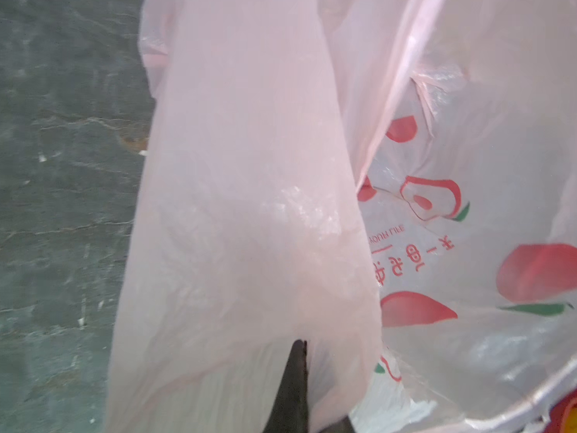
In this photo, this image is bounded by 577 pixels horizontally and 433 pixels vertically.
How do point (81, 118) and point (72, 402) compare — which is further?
point (81, 118)

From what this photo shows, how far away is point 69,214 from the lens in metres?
0.185

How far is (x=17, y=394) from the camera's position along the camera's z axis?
0.532 ft

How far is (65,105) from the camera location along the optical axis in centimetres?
19.7

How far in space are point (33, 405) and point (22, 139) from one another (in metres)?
0.153

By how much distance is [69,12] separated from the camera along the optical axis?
8.24 inches

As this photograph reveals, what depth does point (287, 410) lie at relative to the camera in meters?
0.068

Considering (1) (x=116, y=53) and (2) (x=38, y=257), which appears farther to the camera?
(1) (x=116, y=53)

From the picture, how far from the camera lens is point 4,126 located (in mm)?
184

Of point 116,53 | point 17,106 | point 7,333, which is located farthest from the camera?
point 116,53

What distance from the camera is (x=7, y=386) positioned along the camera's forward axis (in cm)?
16.1

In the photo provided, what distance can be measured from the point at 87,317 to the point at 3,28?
0.196m

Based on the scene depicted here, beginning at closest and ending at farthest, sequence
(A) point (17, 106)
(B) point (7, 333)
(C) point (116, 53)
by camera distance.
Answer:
(B) point (7, 333) < (A) point (17, 106) < (C) point (116, 53)

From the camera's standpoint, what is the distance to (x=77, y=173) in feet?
0.627

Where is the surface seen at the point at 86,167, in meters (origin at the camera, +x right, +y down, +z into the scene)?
(-0.140, -0.032, 0.193)

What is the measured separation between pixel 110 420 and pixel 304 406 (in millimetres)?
165

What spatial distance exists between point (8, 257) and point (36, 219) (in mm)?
24

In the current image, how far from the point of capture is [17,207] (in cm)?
17.8

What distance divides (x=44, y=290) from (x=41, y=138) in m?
0.094

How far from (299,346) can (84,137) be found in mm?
206

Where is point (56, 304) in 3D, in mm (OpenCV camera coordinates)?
(-142, 50, 174)

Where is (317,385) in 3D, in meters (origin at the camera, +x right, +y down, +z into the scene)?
(0.008, 0.044, 0.073)

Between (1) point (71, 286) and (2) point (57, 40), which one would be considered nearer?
(1) point (71, 286)
